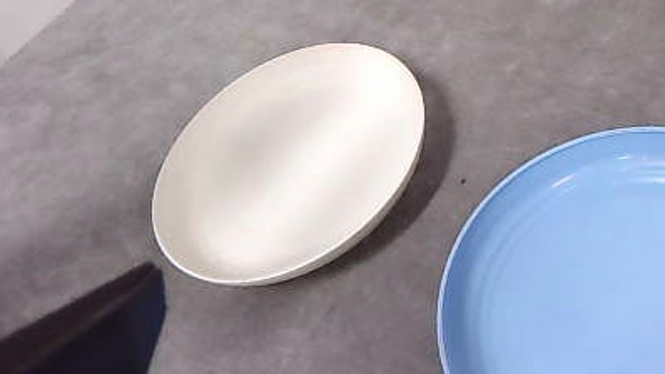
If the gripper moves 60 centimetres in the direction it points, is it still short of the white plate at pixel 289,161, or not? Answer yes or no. No.
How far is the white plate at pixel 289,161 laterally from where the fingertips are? Left 10.7 centimetres.
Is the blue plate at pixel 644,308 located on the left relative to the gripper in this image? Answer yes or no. No.
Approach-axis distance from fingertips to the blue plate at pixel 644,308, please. Approx. 21.1 centimetres.
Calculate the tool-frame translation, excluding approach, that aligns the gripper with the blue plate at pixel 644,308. Right 10.2 centimetres, then down 16.0 centimetres.
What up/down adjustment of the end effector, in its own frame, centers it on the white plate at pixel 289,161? Down 16.0 centimetres.
